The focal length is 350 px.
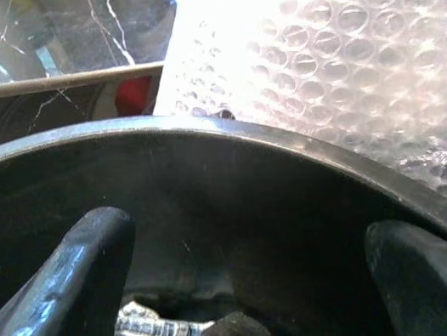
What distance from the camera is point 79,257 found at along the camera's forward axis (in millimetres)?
68

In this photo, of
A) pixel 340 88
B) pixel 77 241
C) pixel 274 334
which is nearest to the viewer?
pixel 77 241

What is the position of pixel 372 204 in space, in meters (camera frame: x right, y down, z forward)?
(0.045, 0.011, 0.105)

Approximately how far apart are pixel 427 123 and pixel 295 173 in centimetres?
4.6

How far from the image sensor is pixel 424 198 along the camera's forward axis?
0.091 m

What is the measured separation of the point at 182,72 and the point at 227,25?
44mm

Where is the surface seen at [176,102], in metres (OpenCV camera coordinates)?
(-0.024, -0.033, 0.176)

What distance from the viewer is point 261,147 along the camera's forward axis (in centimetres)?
12.4

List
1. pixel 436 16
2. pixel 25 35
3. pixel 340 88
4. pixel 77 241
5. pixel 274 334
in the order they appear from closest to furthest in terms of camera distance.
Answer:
pixel 77 241 < pixel 436 16 < pixel 340 88 < pixel 274 334 < pixel 25 35

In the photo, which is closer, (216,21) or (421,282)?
(421,282)

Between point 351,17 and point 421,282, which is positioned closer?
point 421,282

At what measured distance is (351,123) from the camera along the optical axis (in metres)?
0.122

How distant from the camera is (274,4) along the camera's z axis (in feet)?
0.350

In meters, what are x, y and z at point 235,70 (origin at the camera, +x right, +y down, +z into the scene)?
(0.004, -0.038, 0.135)

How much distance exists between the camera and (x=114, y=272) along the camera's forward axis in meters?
0.080

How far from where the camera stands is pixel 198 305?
0.816 ft

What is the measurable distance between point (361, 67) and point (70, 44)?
13.71 inches

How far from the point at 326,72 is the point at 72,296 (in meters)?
0.097

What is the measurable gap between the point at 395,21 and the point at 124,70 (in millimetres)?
271

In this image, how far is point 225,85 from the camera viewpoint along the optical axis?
144 millimetres

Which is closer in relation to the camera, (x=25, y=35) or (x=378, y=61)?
(x=378, y=61)

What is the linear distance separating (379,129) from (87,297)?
0.104 m

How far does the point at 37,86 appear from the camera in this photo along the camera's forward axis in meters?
0.316
